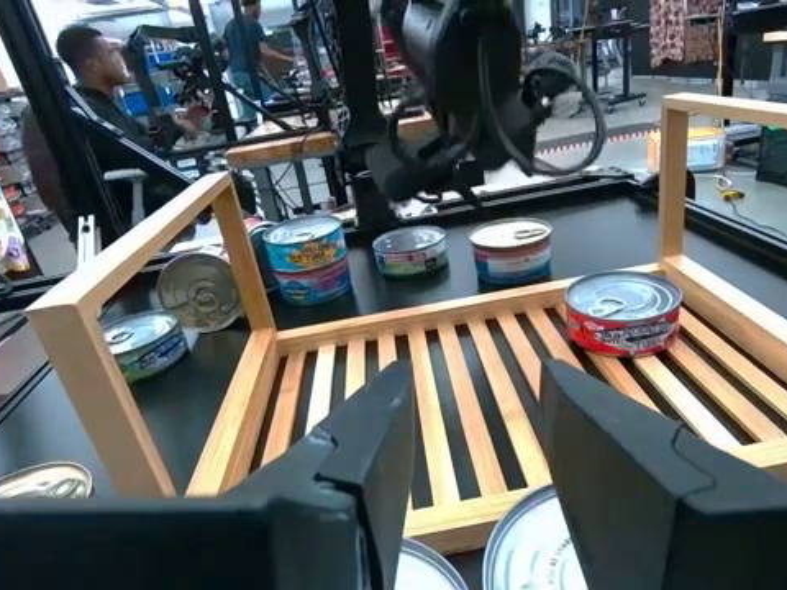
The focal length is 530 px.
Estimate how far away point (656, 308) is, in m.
0.39
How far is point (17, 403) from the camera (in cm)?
47.8
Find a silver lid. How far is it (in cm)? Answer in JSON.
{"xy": [609, 295], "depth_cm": 42.1}
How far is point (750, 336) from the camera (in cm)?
38.6
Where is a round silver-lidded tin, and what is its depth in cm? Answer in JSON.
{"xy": [58, 481], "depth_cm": 30.4}
